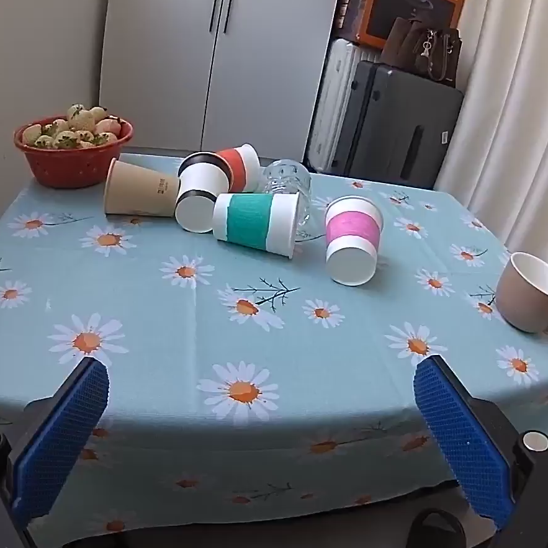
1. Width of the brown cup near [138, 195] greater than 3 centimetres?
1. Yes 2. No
1
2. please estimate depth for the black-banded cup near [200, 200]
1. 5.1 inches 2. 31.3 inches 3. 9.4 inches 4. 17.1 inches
4
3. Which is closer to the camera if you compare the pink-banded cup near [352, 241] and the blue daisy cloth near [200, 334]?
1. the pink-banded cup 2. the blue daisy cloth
2
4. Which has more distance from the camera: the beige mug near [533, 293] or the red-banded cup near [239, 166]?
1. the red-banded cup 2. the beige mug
1
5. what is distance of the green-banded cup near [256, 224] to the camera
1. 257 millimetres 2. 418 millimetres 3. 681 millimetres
2
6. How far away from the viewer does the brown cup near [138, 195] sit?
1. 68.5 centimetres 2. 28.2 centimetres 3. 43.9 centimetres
3
